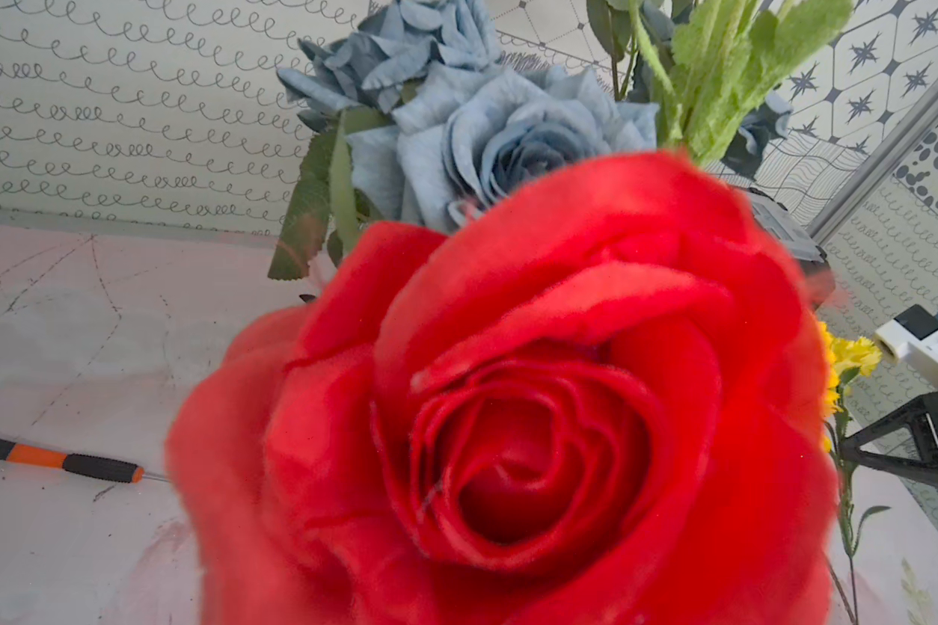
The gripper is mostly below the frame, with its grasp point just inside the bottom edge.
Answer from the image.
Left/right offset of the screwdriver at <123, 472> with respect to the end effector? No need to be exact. Left 12 inches
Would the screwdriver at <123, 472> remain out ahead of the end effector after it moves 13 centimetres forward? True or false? True
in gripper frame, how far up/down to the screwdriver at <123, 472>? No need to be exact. Down 6 inches
